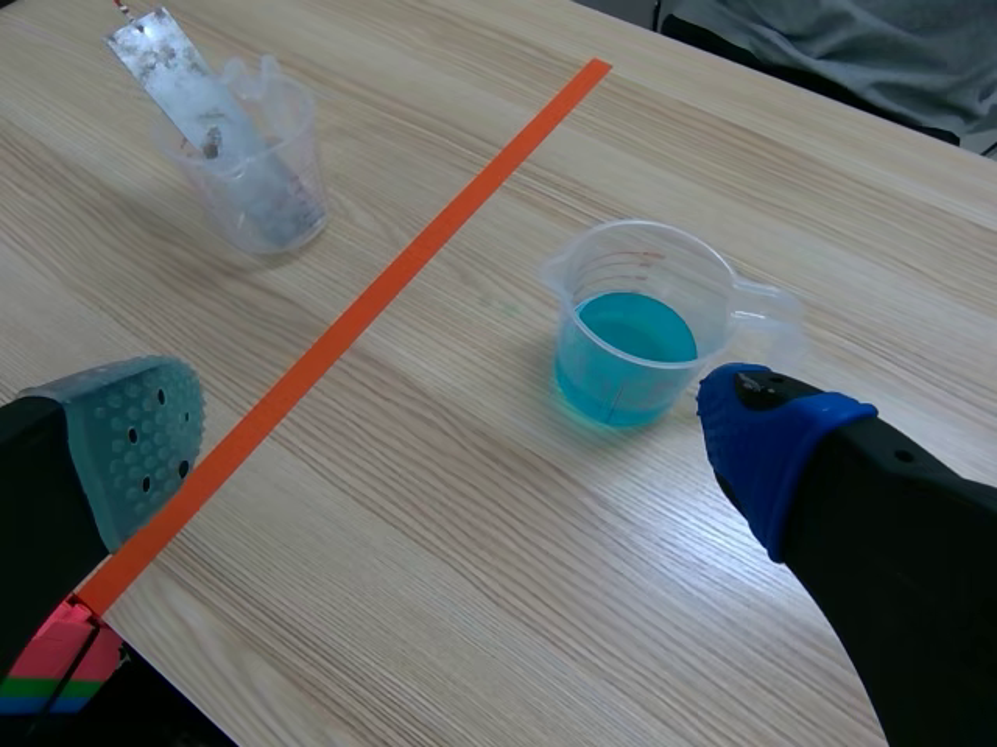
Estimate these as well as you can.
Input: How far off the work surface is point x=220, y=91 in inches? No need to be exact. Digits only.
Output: 3
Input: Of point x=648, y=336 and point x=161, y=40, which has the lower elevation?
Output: point x=648, y=336
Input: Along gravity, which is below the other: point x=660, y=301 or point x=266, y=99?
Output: point x=660, y=301
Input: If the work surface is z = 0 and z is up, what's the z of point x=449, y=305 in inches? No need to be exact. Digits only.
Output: 0
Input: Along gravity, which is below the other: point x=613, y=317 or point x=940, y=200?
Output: point x=940, y=200
